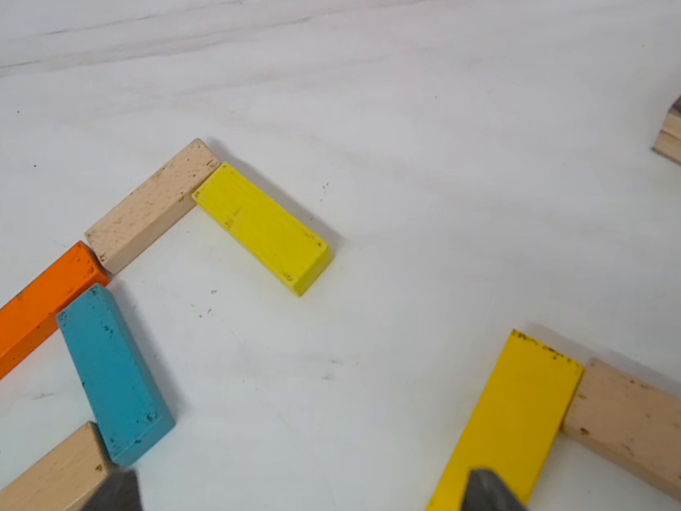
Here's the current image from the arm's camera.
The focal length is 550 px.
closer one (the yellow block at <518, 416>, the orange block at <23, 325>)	the yellow block
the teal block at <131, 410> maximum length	90mm
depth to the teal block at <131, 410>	265mm
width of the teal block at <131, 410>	33mm
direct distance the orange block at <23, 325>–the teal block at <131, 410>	93mm
